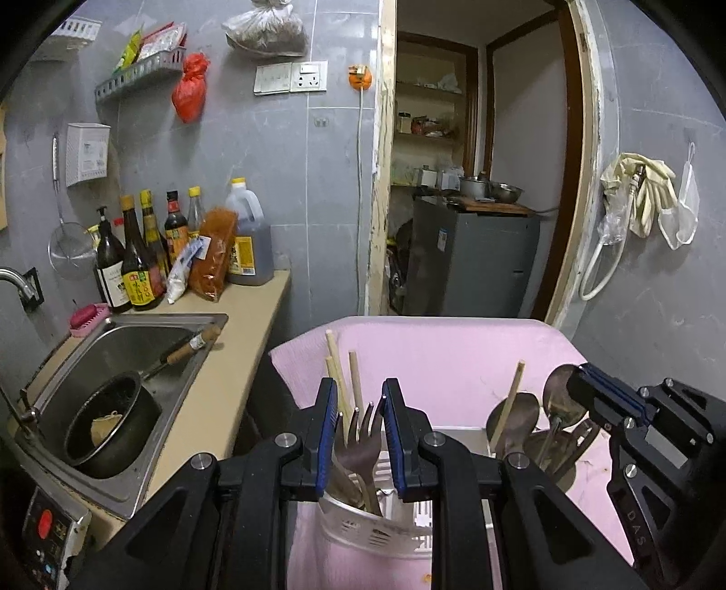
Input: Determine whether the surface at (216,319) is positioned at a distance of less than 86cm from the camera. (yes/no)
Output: Yes
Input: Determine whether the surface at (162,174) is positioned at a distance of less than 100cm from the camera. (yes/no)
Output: Yes
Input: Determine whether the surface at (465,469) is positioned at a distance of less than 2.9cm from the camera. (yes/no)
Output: No
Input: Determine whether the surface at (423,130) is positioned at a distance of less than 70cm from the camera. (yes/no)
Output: No
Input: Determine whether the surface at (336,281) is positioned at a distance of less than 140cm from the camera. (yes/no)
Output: Yes
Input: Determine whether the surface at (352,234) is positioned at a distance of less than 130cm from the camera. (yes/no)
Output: Yes
